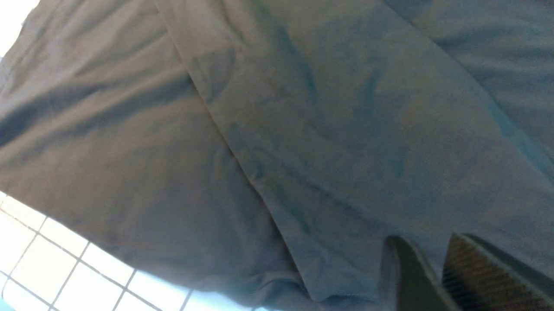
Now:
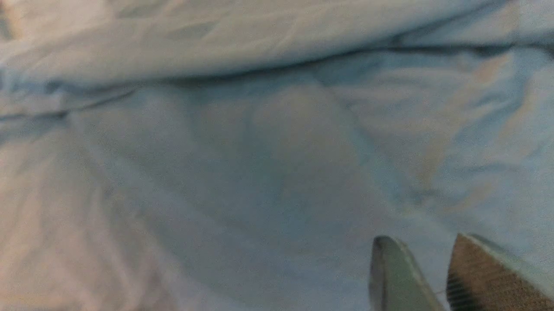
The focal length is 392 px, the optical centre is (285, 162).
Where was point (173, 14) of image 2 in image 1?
out of view
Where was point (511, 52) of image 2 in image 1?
out of view
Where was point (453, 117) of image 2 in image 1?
out of view
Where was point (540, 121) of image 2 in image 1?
out of view
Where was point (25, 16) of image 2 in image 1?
out of view
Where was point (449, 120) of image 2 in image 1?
out of view
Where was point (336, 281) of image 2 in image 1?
hidden
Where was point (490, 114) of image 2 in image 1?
out of view
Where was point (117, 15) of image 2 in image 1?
out of view
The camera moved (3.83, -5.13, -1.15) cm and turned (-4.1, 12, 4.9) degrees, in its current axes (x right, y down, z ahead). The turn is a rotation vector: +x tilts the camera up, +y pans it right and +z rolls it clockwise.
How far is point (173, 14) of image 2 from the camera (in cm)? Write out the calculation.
Match in image 1: out of view, so can't triangulate
Estimated depth: about 32.6 cm
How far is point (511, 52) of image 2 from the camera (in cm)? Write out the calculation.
Match in image 1: out of view, so can't triangulate
Estimated depth: about 31.5 cm
